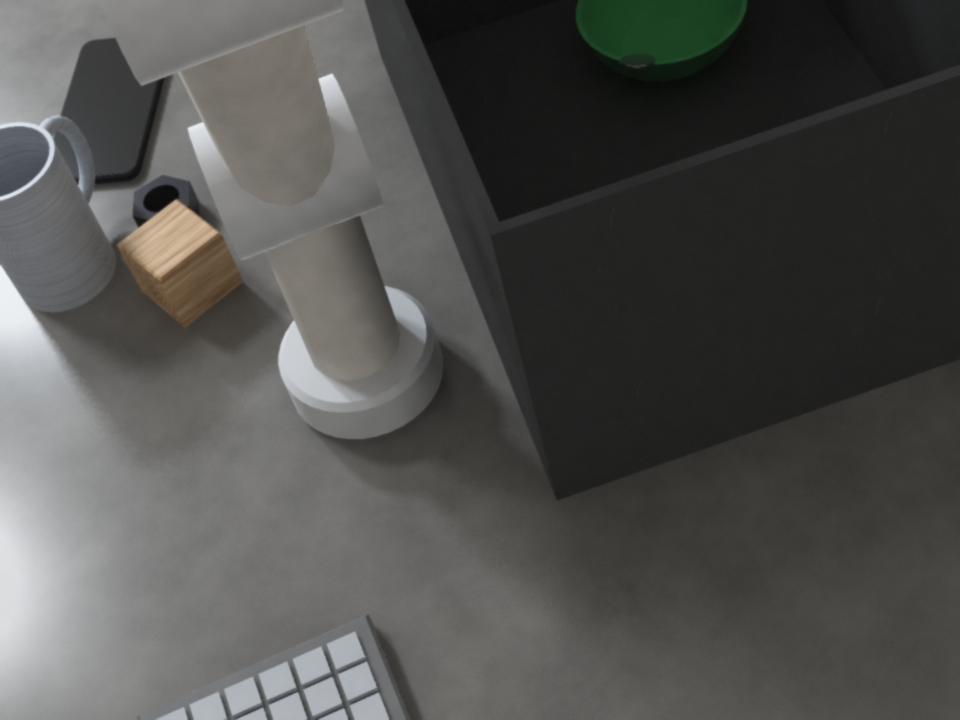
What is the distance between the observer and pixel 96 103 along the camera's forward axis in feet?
3.588

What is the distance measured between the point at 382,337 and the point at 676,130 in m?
0.263

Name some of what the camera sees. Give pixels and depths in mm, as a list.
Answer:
- coin [637, 61]: 964 mm
- mug [50, 218]: 930 mm

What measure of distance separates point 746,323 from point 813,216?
72 mm

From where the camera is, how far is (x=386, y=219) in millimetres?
986

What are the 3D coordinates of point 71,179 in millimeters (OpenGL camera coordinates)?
(-254, 112, -945)

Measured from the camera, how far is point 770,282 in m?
0.744

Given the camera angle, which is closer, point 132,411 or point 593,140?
point 132,411

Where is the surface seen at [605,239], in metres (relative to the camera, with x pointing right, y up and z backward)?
(0.057, 0.054, -0.686)

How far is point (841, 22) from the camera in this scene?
101.3cm

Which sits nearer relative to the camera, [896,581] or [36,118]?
[896,581]

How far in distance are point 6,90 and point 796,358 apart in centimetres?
65.0

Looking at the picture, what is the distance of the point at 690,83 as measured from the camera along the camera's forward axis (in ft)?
3.309

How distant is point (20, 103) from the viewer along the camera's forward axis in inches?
44.16

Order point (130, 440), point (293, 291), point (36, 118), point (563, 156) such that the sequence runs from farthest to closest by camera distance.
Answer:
point (36, 118) → point (563, 156) → point (130, 440) → point (293, 291)

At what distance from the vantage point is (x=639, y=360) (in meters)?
0.761

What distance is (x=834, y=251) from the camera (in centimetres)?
74.0

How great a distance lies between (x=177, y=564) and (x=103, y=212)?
296 mm
